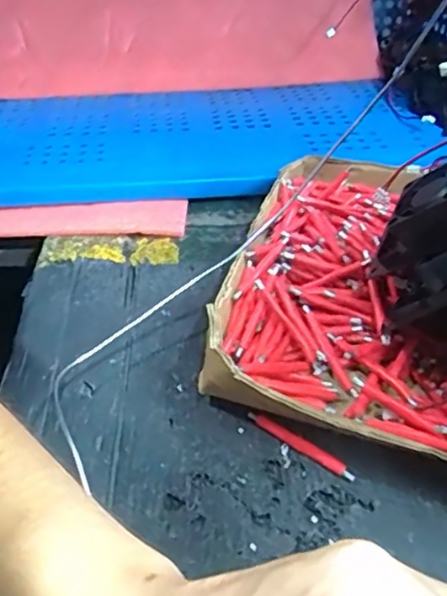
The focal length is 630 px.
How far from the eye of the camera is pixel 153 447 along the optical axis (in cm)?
30.9

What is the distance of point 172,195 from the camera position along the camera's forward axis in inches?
19.14

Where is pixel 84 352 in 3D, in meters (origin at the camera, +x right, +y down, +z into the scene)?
(-0.078, 0.030, 0.356)

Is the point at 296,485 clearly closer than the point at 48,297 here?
Yes

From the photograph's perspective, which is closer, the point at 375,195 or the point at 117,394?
the point at 117,394

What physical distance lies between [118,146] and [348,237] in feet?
0.81

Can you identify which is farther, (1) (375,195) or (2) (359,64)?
(2) (359,64)

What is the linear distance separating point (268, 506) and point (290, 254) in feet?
0.49

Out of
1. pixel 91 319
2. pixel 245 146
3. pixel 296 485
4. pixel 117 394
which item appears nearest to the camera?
pixel 296 485

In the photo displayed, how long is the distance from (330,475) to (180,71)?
0.53 metres

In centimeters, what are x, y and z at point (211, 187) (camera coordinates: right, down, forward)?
(-0.9, -8.7, 48.7)

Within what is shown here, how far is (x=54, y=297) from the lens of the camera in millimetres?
390

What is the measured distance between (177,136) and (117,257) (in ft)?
0.59

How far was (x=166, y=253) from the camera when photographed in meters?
0.44

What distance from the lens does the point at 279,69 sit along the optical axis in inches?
27.93

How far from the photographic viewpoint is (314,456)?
11.88 inches

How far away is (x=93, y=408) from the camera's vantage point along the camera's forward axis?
1.076 ft

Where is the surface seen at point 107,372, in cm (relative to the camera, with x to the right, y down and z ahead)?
(-6.4, 4.0, 34.6)

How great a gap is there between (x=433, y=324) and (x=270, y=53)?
0.48 meters

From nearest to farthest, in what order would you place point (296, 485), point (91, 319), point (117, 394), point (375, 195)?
1. point (296, 485)
2. point (117, 394)
3. point (91, 319)
4. point (375, 195)

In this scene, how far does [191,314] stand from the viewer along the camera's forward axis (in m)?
0.38

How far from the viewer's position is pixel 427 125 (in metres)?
0.55

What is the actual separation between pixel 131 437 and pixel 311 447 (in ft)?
0.28
